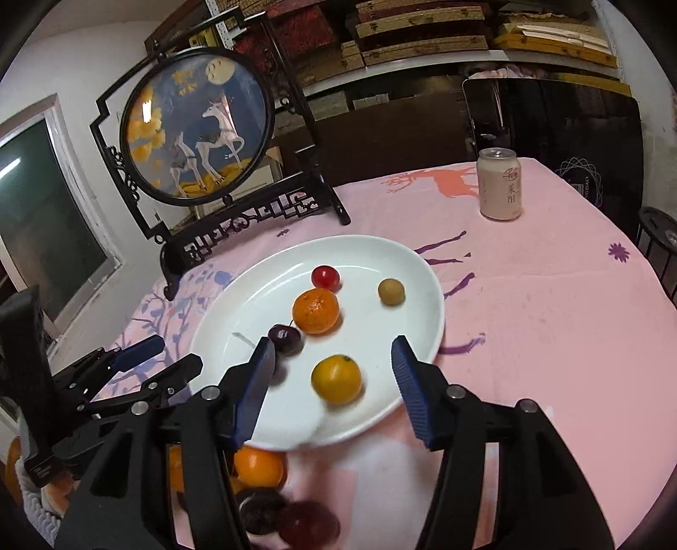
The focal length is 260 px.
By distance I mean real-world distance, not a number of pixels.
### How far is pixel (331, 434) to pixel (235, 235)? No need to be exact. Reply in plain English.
I get 51 cm.

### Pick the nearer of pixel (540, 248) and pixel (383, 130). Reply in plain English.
Pixel (540, 248), I think.

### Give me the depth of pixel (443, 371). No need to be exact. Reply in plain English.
About 18 cm from the camera.

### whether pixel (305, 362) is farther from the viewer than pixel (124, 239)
Nope

